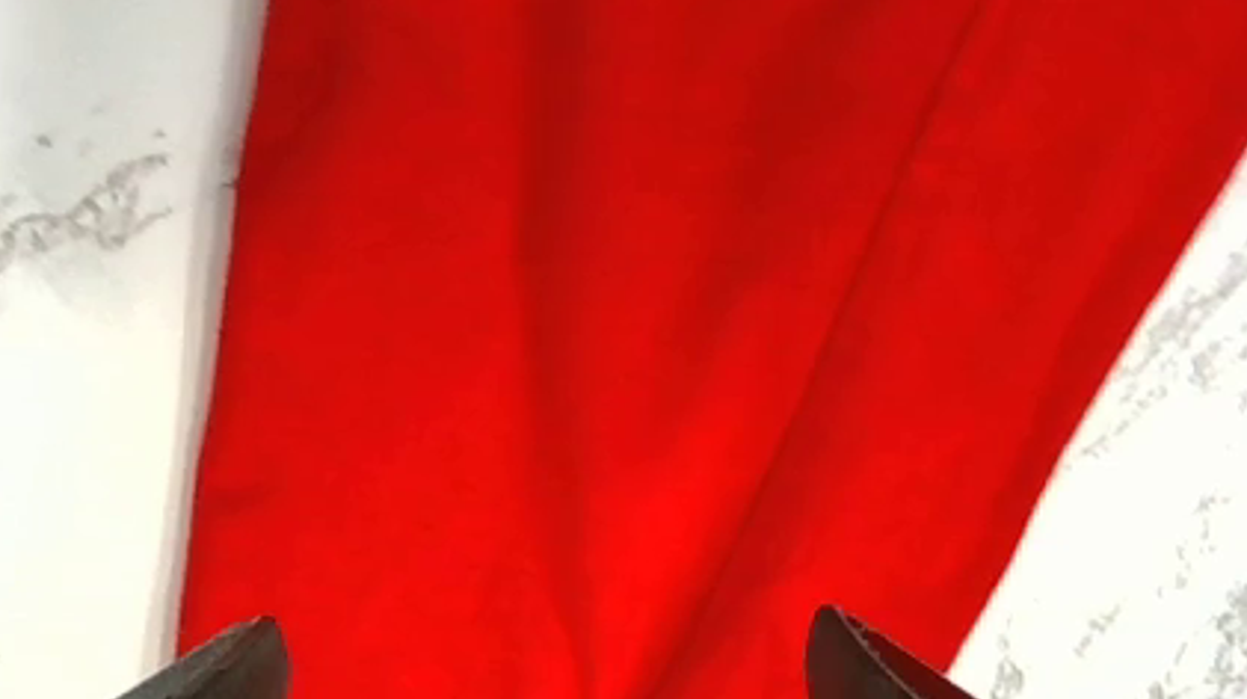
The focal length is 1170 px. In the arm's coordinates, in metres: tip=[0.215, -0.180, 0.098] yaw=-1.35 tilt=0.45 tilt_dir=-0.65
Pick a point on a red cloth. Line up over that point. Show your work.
Red cloth: pixel (736, 152)
Going straight down, the gripper lands at: (384, 355)
Gap right in the picture ≈ 0.068 m
Gap up in the picture ≈ 0.032 m
Picture right, in the arm's axes = (cos(yaw), sin(yaw)) = (cos(-1.35), sin(-1.35)) = (0.219, -0.976)
Picture up, in the arm's axes = (-sin(yaw), cos(yaw)) = (0.976, 0.219)
Move = gap right × picture right + gap up × picture up = 0.068 × (0.219, -0.976) + 0.032 × (0.976, 0.219) = (0.046, -0.059) m
Goal = tip + move = (0.215, -0.180) + (0.046, -0.059) = (0.261, -0.239) m
Distance to move = √(0.046² + (-0.059)²) = 0.075 m
Lined up before moving (within 0.02 m)? 0.075 ≥ 0.02, so no
